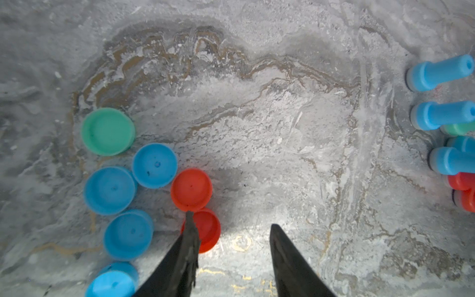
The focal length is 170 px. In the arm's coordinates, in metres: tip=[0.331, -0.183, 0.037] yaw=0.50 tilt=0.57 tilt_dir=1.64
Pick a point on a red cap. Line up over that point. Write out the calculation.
Red cap: pixel (209, 231)
Where the gripper would land: (224, 215)
Gap right in the picture ~ -0.011 m
Gap up in the picture ~ -0.007 m
Picture right, in the arm's axes = (cos(yaw), sin(yaw)) = (cos(0.50), sin(0.50)) = (0.878, 0.479)
Picture up, in the arm's axes = (-sin(yaw), cos(yaw)) = (-0.479, 0.878)
Move = gap right * picture right + gap up * picture up = -0.011 * (0.878, 0.479) + (-0.007) * (-0.479, 0.878) = (-0.006, -0.011) m
New position = tip + move = (0.331, -0.183) + (-0.006, -0.011) = (0.325, -0.194) m
Length of the move = sqrt((-0.006)**2 + (-0.011)**2) = 0.013 m
Lined up to begin with (within 0.02 m)? 0.013 < 0.02, so yes
